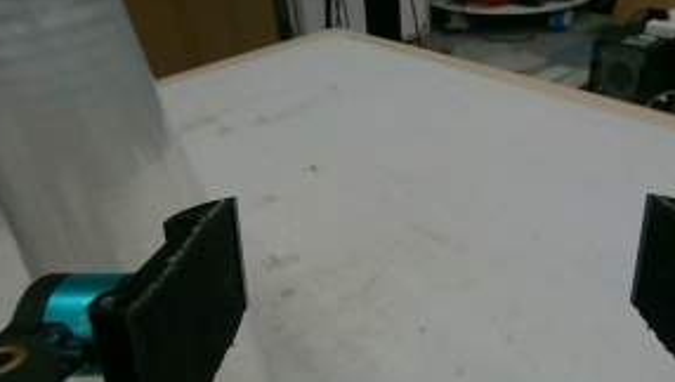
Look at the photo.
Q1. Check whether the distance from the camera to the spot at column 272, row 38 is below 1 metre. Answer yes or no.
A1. no

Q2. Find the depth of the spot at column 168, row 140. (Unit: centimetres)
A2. I'd say 16.7 centimetres.

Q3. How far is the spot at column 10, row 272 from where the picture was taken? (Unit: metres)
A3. I'd say 0.358 metres.

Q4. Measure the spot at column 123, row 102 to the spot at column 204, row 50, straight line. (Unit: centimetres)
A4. Approximately 205.5 centimetres.

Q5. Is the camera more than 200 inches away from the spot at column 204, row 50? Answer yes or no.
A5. no

